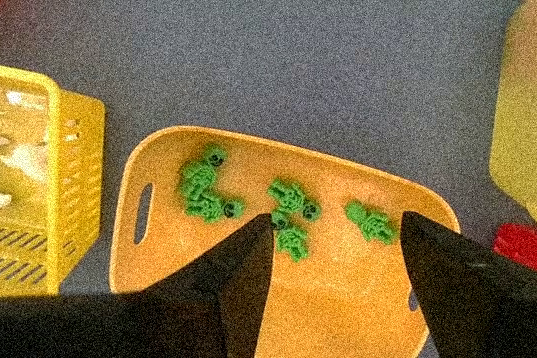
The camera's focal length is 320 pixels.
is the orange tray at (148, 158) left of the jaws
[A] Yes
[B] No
[A] Yes
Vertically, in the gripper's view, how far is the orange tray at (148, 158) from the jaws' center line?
up: 0.012 m
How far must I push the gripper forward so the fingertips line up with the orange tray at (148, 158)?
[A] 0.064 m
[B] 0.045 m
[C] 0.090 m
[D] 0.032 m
[B] 0.045 m
